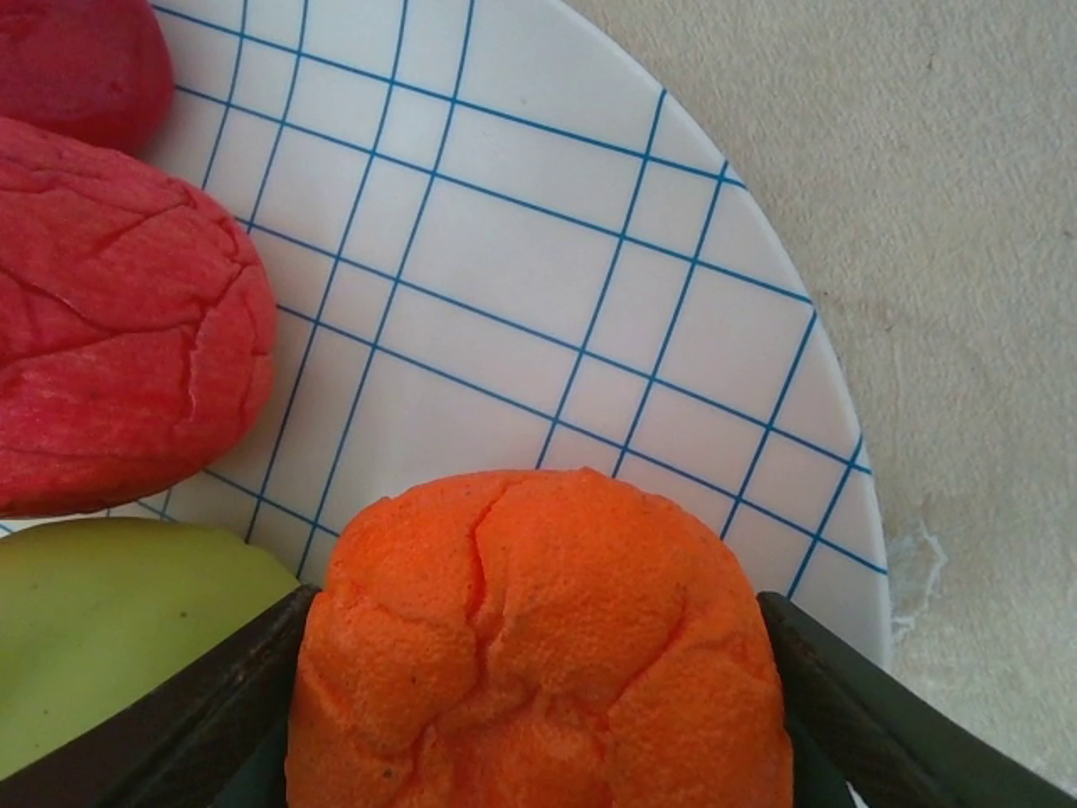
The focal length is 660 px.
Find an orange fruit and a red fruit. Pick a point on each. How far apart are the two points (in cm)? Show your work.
Orange fruit: at (529, 638), depth ≈ 7.0 cm
Red fruit: at (140, 315), depth ≈ 8.7 cm
Gap across the image ≈ 6.3 cm
Depth gap = 8.7 - 7.0 = 1.7 cm
Total distance = √(gap across the image² + depth gap²) = √(6.3² + 1.7²) = 6.5 cm
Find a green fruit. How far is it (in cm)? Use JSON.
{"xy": [113, 605], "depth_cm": 8.6}
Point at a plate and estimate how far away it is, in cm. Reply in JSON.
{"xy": [525, 270], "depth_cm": 11.1}
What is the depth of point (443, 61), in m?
0.110
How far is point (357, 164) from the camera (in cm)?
11.7
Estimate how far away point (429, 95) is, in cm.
11.2
